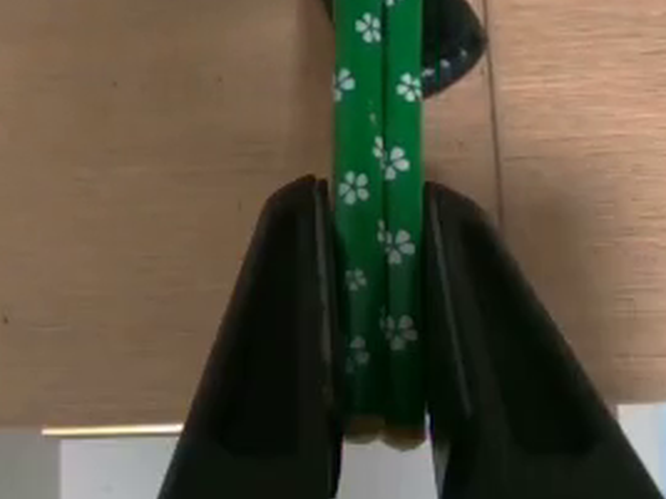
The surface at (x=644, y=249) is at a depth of 5.6 inches.
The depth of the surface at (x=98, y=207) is 5.7 inches.
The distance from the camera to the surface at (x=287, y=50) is 5.9 inches.
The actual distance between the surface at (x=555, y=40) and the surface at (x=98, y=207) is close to 3.5 inches.
